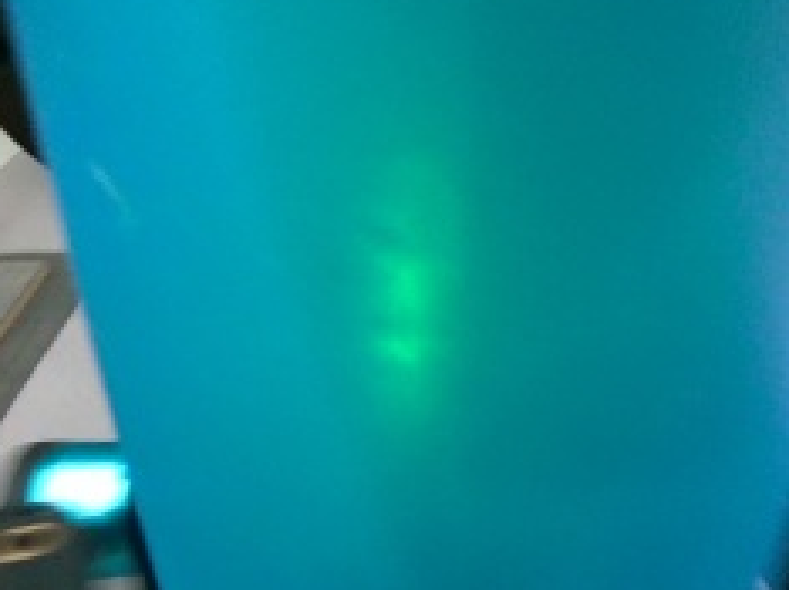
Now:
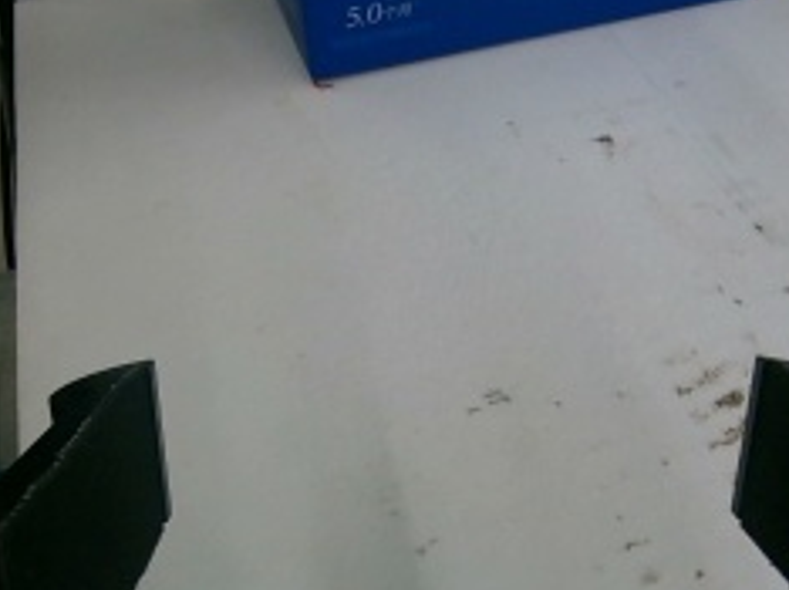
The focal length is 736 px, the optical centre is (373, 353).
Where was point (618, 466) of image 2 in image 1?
out of view
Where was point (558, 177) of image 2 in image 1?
out of view
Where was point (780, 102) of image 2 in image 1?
out of view
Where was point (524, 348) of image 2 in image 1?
out of view
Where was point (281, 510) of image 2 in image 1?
out of view
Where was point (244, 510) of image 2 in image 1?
out of view
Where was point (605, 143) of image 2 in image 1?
out of view
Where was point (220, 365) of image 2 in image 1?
out of view
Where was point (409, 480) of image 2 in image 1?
out of view
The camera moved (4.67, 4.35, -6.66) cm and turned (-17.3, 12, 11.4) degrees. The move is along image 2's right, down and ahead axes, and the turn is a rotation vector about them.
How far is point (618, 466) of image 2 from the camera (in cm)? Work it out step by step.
Match in image 1: out of view, so can't triangulate
Estimated depth ≈ 24.5 cm
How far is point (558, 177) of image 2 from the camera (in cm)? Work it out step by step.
Match in image 1: out of view, so can't triangulate
Estimated depth ≈ 32.0 cm
